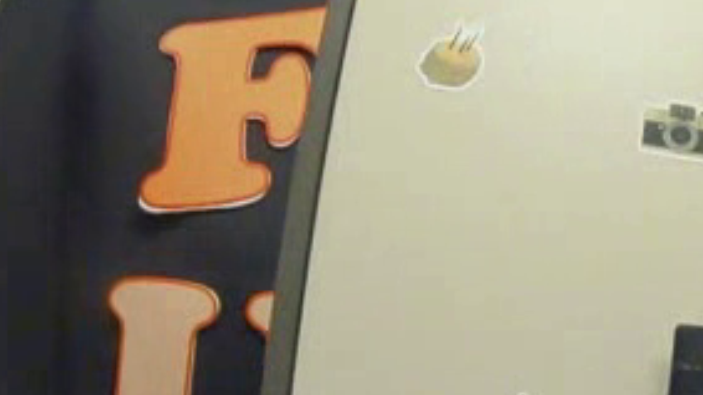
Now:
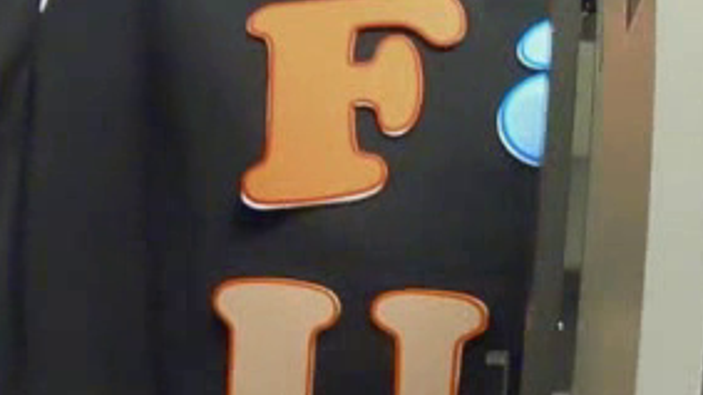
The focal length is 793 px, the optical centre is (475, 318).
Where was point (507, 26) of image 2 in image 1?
hidden
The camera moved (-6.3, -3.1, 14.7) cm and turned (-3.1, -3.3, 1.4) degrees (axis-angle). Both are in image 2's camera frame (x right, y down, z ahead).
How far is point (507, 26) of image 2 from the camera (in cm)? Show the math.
In image 1: hidden, so can't triangulate
Estimated depth ≈ 80.8 cm
